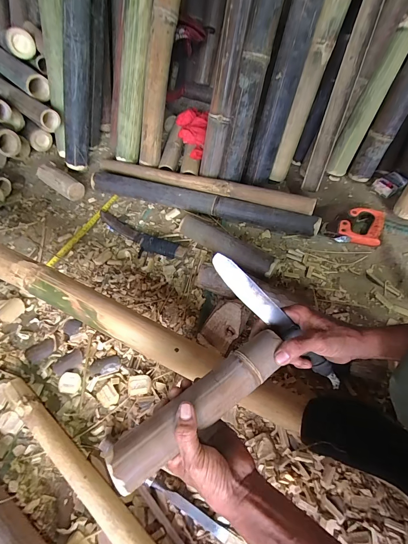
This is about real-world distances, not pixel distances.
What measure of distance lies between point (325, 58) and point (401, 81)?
21.6 centimetres

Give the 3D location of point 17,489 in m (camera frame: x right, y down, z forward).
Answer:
(-0.314, 0.366, 0.476)

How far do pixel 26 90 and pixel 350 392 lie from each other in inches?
45.73

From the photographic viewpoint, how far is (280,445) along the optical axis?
50.4cm

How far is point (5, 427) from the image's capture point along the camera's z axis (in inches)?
20.66

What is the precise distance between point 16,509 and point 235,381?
0.42 metres

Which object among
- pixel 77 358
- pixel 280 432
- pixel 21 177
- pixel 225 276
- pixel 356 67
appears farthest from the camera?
pixel 21 177

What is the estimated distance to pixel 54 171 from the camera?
827 millimetres

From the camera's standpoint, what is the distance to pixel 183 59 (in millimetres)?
1020

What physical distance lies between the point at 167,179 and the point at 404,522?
34.14 inches

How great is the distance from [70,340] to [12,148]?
62.9 centimetres

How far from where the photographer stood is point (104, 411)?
21.16 inches

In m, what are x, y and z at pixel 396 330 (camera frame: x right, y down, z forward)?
(0.262, 0.079, 0.385)

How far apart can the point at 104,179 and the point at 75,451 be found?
0.67 m

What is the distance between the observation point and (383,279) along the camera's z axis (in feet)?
2.22

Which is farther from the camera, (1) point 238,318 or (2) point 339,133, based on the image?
(2) point 339,133

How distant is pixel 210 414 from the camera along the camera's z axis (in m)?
0.35

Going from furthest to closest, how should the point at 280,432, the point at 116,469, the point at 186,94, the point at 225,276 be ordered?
the point at 186,94 > the point at 280,432 > the point at 225,276 > the point at 116,469

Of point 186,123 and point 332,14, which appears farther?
point 186,123

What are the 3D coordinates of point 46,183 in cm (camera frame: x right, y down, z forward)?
(-47.1, -26.5, 85.0)

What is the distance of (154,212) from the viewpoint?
0.81 meters

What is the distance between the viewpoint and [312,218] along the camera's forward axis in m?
0.71

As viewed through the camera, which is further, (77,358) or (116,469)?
(77,358)
